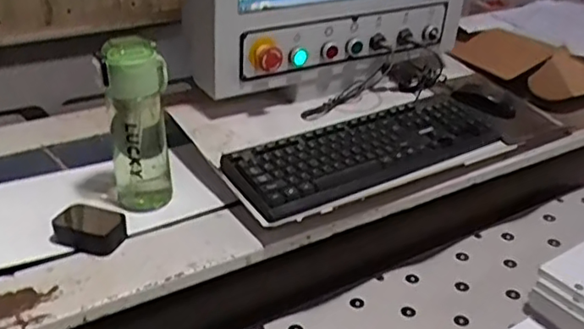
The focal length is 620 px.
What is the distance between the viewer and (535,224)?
1.021 metres

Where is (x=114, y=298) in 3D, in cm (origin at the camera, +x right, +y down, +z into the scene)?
(-19.9, 15.1, 69.2)

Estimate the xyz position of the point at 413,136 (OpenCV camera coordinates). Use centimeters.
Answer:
(18.5, -4.3, 93.8)

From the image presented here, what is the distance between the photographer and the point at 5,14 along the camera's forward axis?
1.775 metres

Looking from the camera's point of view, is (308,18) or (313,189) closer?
(313,189)

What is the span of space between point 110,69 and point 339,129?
0.352m

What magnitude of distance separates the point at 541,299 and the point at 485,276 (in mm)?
107

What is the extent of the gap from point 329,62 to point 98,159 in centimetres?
39.9

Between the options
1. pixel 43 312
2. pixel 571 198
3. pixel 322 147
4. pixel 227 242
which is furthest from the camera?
pixel 571 198

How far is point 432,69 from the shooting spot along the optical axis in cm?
109.6

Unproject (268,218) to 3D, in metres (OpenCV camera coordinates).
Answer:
(-0.029, 0.067, 0.764)

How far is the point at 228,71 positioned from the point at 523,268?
528mm

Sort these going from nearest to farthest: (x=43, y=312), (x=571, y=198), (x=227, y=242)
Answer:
(x=43, y=312), (x=227, y=242), (x=571, y=198)

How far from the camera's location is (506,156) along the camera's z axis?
94.6 centimetres

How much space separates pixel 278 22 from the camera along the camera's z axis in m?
0.888

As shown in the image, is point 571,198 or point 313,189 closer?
point 313,189

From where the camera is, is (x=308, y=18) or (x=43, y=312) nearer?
(x=43, y=312)

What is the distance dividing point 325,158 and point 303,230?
0.121 m

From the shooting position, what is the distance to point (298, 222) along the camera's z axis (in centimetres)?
77.9

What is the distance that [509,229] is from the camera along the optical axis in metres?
1.008

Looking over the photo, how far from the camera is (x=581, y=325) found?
764mm

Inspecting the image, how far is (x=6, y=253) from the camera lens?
0.776 metres

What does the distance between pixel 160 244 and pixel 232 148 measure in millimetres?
197
